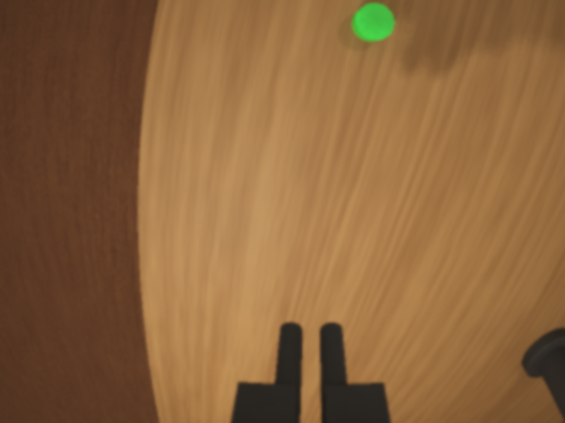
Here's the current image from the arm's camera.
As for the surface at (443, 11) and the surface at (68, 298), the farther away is the surface at (68, 298).
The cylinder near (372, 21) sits 0.207m from the camera.
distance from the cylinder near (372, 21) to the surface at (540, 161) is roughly 0.205m
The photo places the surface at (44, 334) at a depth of 1.719m.
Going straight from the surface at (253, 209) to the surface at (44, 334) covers 2.192m.
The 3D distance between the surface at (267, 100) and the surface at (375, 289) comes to 0.207m.
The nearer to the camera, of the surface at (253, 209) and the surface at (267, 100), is the surface at (267, 100).
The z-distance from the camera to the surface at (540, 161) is 0.258m.
